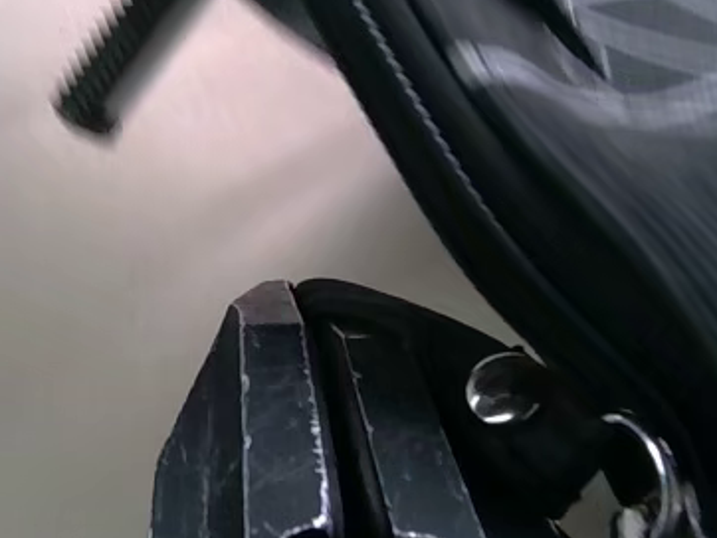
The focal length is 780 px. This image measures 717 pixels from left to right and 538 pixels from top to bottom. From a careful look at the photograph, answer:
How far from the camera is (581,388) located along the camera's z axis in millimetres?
69

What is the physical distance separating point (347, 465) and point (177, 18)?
0.099 metres

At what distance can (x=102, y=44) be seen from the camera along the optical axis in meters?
0.136

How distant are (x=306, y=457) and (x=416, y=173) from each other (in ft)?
0.084

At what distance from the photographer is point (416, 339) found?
0.077 metres

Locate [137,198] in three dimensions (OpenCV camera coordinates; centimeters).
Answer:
(-5.7, -1.8, 19.8)

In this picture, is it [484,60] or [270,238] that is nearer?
[484,60]

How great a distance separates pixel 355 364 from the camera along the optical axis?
2.87 inches

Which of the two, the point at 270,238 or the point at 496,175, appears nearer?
the point at 496,175

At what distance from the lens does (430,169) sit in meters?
0.068

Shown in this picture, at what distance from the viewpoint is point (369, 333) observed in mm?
78

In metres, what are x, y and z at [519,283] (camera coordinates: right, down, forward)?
(0.013, 0.001, 0.067)

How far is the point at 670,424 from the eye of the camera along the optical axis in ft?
0.225

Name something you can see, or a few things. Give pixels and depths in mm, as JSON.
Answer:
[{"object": "zipper strap", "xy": [460, 355], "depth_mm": 75}]

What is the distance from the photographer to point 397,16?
0.074 m
